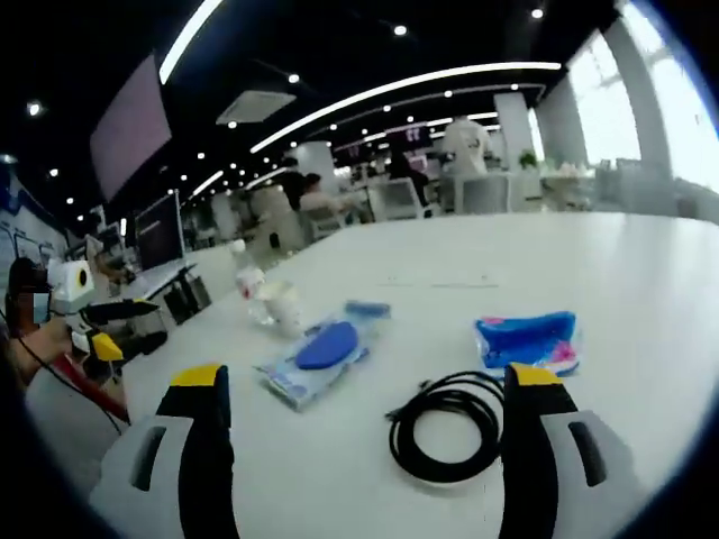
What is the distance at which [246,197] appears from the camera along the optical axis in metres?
4.882

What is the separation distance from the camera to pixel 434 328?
0.324 metres

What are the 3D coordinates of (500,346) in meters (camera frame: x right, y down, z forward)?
(0.157, 0.094, 0.231)

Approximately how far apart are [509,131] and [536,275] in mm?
5585

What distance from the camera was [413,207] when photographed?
2221 millimetres

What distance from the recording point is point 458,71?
2.630m

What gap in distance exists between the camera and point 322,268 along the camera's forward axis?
2.264 feet

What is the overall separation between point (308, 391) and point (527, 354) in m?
0.256

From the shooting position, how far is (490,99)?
4.262 m

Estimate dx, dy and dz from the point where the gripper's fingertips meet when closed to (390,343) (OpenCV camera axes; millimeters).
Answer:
(25, 54, 192)

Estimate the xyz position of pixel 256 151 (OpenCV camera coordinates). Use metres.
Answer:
(-2.580, -2.738, 4.845)

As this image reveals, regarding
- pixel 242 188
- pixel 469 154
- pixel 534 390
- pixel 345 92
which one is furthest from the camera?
pixel 242 188

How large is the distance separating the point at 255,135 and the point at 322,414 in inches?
211.17

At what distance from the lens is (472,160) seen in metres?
2.039

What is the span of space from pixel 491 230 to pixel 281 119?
4.608 meters

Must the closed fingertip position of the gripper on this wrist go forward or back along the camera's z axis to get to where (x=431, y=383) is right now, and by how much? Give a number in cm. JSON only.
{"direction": "forward", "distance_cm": 9.7}

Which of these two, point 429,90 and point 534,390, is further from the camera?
point 429,90

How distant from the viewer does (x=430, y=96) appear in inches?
159.71

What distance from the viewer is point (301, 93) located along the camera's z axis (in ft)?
9.709

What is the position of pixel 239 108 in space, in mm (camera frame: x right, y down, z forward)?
(-1674, -2112, 2377)

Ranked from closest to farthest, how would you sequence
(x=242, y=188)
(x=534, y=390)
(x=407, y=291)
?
(x=534, y=390) < (x=407, y=291) < (x=242, y=188)

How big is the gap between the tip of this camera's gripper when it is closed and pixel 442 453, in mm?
125

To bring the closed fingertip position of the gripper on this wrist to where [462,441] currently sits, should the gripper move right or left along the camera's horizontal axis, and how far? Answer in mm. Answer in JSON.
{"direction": "right", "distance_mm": 76}

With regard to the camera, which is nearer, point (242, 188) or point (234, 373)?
point (234, 373)

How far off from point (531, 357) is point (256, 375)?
1.200 feet

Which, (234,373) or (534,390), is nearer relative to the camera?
(534,390)

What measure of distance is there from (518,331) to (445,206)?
2799 millimetres
